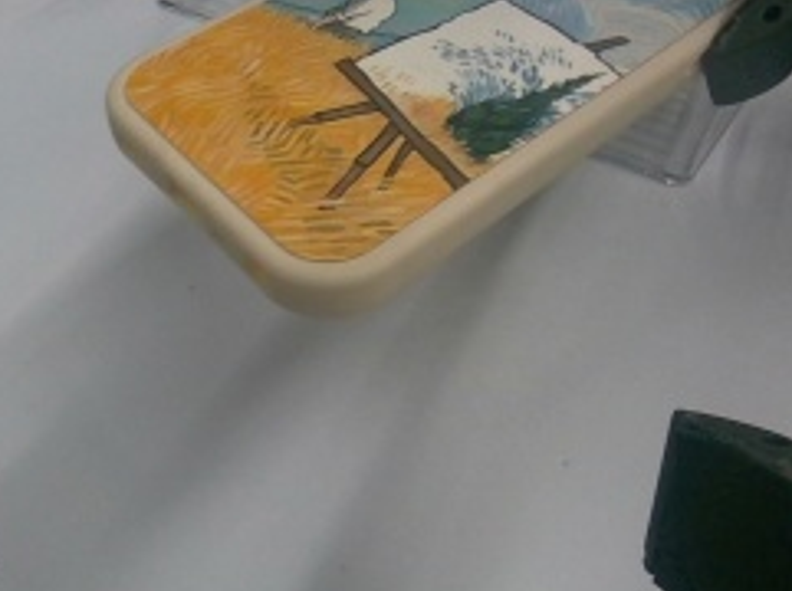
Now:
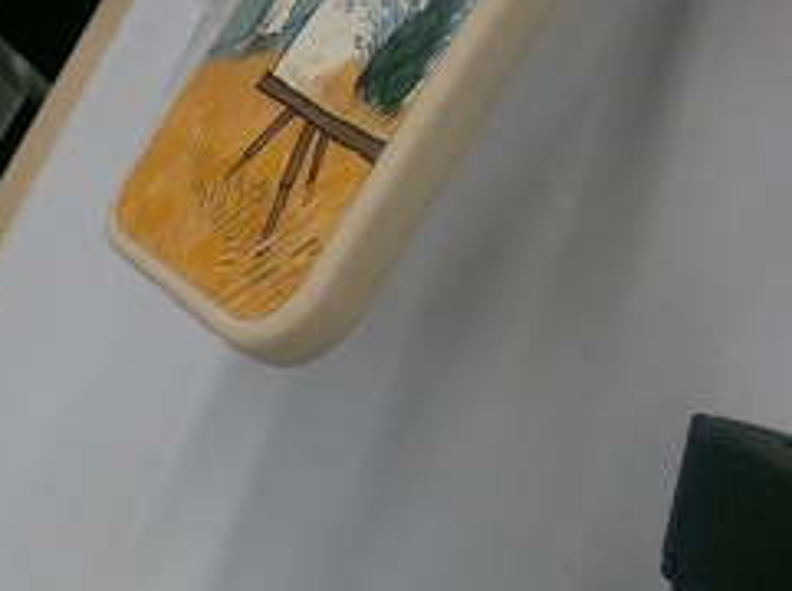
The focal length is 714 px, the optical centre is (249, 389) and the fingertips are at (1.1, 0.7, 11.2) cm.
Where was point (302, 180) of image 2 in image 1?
[380, 168]
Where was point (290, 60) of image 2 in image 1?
[377, 64]
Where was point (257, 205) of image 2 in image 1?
[325, 165]
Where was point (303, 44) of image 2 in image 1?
[394, 58]
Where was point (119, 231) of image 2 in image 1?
[129, 107]
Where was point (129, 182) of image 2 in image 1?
[147, 66]
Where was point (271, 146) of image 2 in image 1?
[348, 123]
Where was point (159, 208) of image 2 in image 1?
[193, 110]
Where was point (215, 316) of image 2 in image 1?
[255, 240]
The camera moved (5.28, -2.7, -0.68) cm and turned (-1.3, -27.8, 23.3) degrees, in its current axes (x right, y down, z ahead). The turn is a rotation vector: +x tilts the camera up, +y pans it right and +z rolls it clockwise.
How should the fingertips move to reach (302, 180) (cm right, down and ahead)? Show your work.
In image 1: (380, 168)
Lens distortion: small
With the camera's turn undone = (380, 168) rotated by (1.3, 27.8, -23.3) degrees = (662, -18)
Shift in x = 662 - 302 = 360 px
Pixels from centre = 662 - 249 = 413 px
Depth = (focal length * move right - pixels from centre * move ahead) / shift = (714 * 5.28 - 413 * (-0.68)) / 360 = (3769.92 - (-280.84)) / 360 = 4050.76 / 360 = 11.3 cm
Right of the camera = (x - centre x) * depth / focal length = (302 - 249) * 11.3 / 714 = 0.8 cm
Down from the camera = (y - centre y) * depth / focal length = (180 - 389) * 11.3 / 714 = -3.3 cm
Offset = (right, down, depth) - fingertips = (0.8, -3.3, 11.3) - (1.1, 0.7, 11.2) = (-0.3, -4.0, 0.1) cm
Between the fingers? no
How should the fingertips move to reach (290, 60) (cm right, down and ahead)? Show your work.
In image 1: (377, 64)
Lens distortion: small
With the camera's turn undone = (377, 64) rotated by (1.3, 27.8, -23.3) degrees = (605, -125)
Shift in x = 605 - 290 = 315 px
Pixels from centre = 605 - 249 = 356 px
Depth = (focal length * move right - pixels from centre * move ahead) / shift = (714 * 5.28 - 356 * (-0.68)) / 315 = (3769.92 - (-242.08)) / 315 = 4012 / 315 = 12.7 cm
Right of the camera = (x - centre x) * depth / focal length = (290 - 249) * 12.7 / 714 = 0.7 cm
Down from the camera = (y - centre y) * depth / focal length = (60 - 389) * 12.7 / 714 = -5.9 cm
Offset = (right, down, depth) - fingertips = (0.7, -5.9, 12.7) - (1.1, 0.7, 11.2) = (-0.4, -6.6, 1.5) cm
Between the fingers? no
